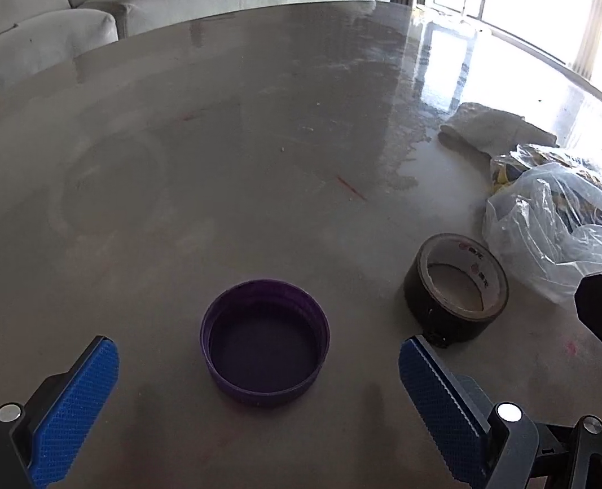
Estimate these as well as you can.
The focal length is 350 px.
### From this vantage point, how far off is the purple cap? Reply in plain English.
Looks like 12.9 cm.

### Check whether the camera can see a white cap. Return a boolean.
False

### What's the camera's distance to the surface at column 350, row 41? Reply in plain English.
It's about 40.6 cm away.

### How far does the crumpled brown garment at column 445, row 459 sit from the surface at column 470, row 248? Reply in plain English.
The camera can't see the crumpled brown garment from here.

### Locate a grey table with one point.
column 197, row 140

